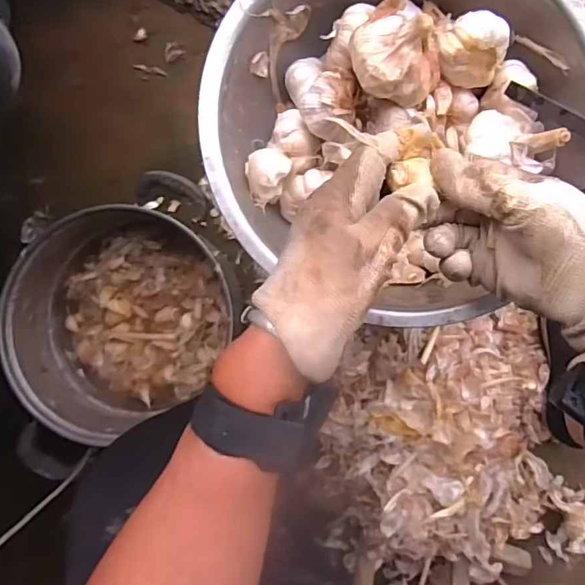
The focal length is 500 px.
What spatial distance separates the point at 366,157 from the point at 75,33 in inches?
27.48

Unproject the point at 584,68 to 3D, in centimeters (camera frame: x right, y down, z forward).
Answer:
(22.7, -17.5, 34.7)

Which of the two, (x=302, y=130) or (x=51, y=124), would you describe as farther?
(x=51, y=124)

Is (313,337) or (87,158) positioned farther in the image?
(87,158)

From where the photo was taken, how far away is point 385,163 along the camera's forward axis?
0.921 feet

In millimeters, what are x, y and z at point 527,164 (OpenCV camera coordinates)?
(179, -99, 354)

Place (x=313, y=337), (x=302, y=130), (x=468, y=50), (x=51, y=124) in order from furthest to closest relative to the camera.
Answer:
(x=51, y=124)
(x=302, y=130)
(x=468, y=50)
(x=313, y=337)

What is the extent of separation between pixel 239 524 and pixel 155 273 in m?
0.492

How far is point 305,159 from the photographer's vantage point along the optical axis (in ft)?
1.371

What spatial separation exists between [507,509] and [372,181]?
61.9cm

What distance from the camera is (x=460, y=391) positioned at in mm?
607

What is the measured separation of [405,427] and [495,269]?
0.325 metres

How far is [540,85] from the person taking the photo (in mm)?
388

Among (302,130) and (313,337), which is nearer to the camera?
(313,337)

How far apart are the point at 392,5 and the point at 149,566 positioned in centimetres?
38.0

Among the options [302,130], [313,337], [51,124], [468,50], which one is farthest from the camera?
[51,124]

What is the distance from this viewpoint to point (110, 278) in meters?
0.735

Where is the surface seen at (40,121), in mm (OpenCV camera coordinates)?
(-381, -273, 795)

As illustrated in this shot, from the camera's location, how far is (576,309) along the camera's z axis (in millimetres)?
265

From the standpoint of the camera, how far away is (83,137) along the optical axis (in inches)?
31.18

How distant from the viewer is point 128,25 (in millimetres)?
757

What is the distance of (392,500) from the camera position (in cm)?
59.3

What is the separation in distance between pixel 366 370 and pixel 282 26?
422 mm
